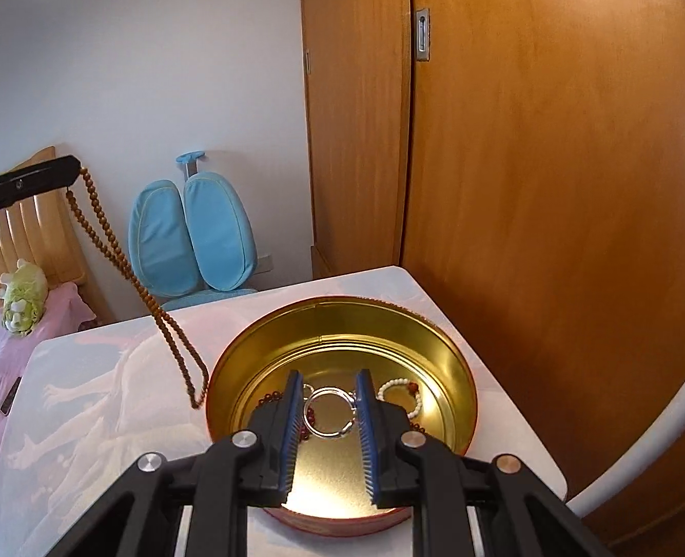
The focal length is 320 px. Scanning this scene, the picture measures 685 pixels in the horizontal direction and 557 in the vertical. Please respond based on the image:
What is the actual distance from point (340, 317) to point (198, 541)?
37.8 centimetres

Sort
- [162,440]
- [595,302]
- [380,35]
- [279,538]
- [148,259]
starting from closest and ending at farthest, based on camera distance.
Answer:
[279,538] < [595,302] < [162,440] < [380,35] < [148,259]

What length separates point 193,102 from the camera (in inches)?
37.86

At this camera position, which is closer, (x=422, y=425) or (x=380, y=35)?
(x=422, y=425)

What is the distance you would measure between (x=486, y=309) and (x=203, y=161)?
113.3cm

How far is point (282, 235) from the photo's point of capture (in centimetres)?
141.9

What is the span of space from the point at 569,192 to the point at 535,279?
0.13 m

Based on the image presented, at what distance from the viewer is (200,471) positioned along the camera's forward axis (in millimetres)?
60

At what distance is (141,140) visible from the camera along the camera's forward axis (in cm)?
95.4

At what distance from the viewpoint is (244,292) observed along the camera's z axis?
1058 millimetres

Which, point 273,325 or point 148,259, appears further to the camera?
point 148,259

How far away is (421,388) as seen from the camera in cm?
36.7

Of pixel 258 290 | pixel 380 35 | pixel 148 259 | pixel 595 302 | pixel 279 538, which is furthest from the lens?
pixel 258 290

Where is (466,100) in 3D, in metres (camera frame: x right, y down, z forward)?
(0.190, -0.274, 0.398)

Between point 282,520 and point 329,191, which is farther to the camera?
point 329,191

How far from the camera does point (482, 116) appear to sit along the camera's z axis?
379 millimetres

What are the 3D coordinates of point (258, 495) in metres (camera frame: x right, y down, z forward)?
(-0.021, 0.054, 0.063)

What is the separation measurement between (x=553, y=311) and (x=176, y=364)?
52.8cm

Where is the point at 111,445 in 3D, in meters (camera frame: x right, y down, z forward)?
(-0.299, 0.211, 0.280)

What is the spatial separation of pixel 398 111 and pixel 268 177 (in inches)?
32.50

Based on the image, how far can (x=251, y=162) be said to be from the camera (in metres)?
1.18

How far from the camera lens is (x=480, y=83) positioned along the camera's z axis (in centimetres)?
35.9

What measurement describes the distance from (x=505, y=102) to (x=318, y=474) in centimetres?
50.4
